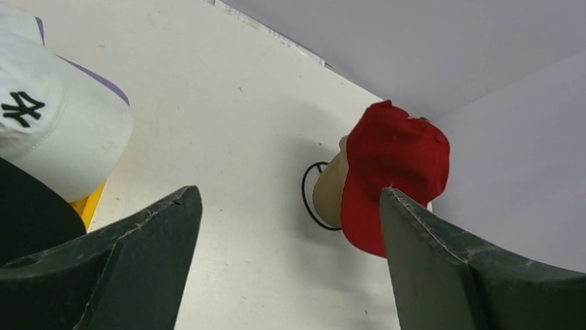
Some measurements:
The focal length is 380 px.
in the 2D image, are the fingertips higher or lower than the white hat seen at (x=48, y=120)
Lower
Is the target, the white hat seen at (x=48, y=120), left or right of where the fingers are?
Left
